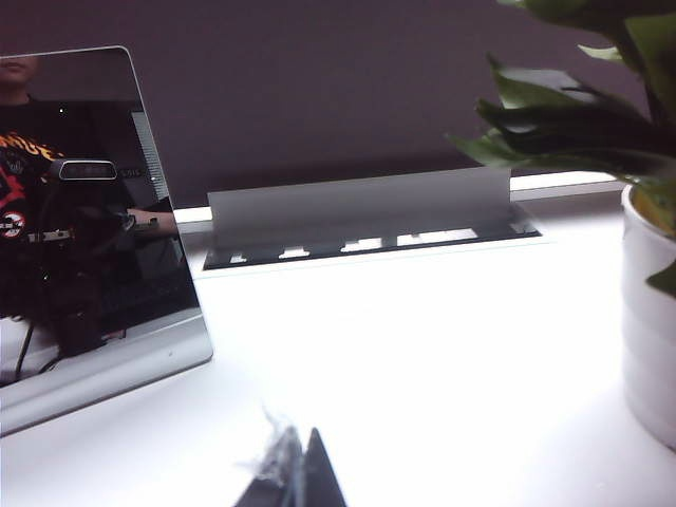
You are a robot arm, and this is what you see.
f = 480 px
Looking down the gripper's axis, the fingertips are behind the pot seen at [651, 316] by 14.1cm.
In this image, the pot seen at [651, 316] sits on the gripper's right.
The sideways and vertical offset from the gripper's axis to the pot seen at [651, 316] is 16.7cm to the right and 7.1cm down.
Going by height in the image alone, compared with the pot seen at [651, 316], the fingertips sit lower.
